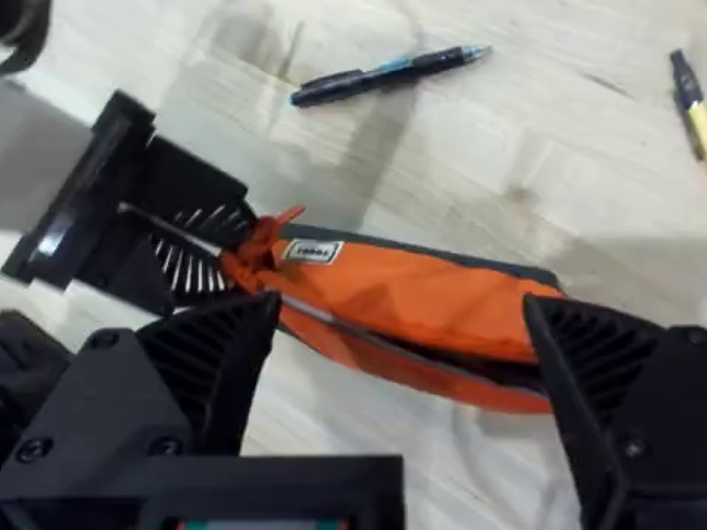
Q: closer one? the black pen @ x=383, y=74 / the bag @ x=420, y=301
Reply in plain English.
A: Between the black pen @ x=383, y=74 and the bag @ x=420, y=301, the one closer to the camera is the bag.
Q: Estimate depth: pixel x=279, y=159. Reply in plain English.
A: From the lens, pixel x=279, y=159 is about 41.1 cm away.
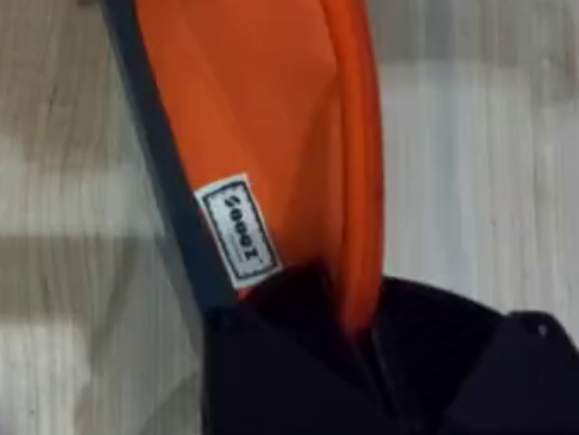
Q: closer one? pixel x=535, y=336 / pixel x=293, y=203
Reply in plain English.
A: Between pixel x=535, y=336 and pixel x=293, y=203, the one closer to the camera is pixel x=535, y=336.
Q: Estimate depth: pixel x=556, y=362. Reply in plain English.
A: From the lens, pixel x=556, y=362 is about 14.6 cm away.
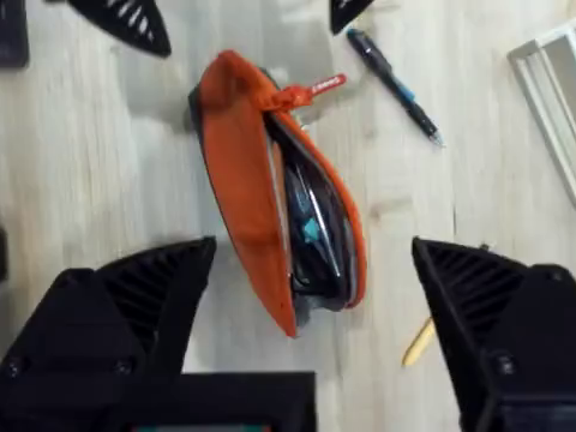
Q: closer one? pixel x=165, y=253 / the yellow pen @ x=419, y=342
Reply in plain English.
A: Between pixel x=165, y=253 and the yellow pen @ x=419, y=342, the one closer to the camera is pixel x=165, y=253.
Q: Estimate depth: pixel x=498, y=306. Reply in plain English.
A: From the lens, pixel x=498, y=306 is about 13.9 cm away.
